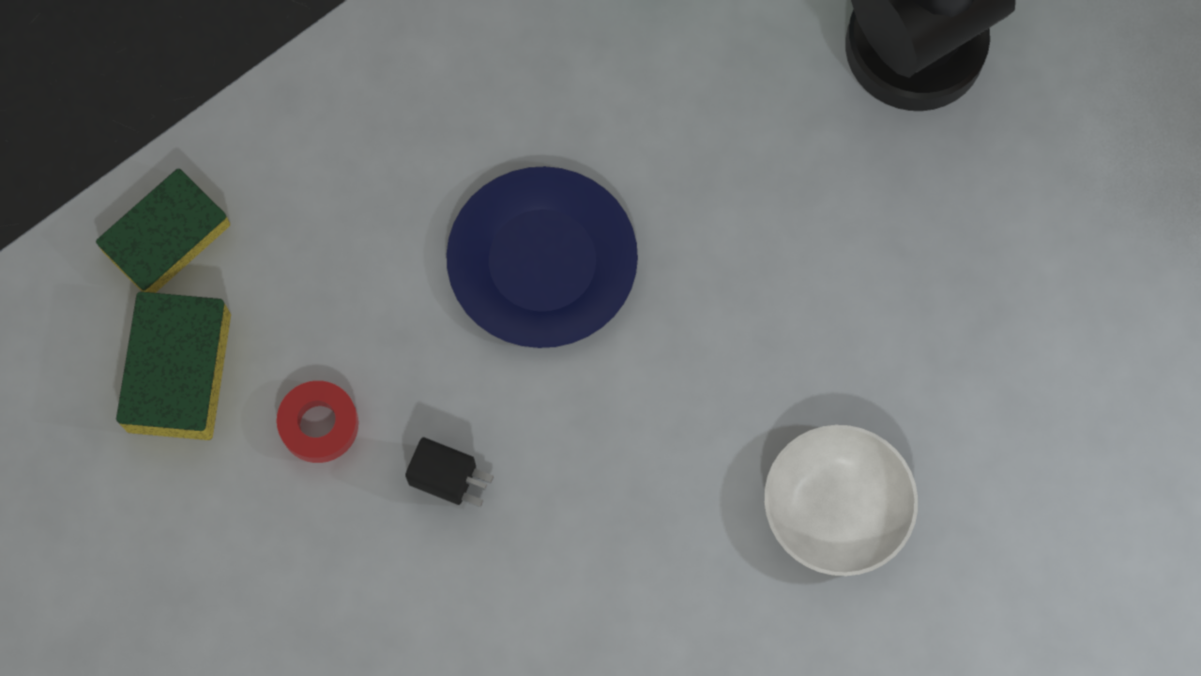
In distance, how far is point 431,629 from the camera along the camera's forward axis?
165.4cm

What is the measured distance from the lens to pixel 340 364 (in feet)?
5.634

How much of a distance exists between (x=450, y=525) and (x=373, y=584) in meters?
0.080

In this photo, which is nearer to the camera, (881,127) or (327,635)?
(327,635)

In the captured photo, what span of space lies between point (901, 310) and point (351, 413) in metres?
0.478

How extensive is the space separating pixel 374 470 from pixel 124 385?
0.718 ft

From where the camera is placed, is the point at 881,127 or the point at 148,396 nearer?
the point at 148,396

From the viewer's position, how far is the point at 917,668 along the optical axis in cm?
164.6

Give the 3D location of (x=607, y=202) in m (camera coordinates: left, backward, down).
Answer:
(-0.006, -1.745, -0.118)

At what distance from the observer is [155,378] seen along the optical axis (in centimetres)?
167.3

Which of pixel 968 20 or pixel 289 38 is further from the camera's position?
pixel 289 38

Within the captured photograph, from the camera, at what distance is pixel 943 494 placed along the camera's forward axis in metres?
1.687

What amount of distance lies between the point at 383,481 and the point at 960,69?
0.614 meters

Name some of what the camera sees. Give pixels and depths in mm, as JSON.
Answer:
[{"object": "plate", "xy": [541, 257], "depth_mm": 1741}, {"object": "sponge", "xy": [163, 232], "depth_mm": 1722}]

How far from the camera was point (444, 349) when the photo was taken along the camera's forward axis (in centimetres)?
172.1

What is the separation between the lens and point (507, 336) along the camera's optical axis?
67.33 inches

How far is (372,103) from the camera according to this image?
1785 millimetres

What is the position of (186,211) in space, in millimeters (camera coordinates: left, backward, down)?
(355, -1728, -108)
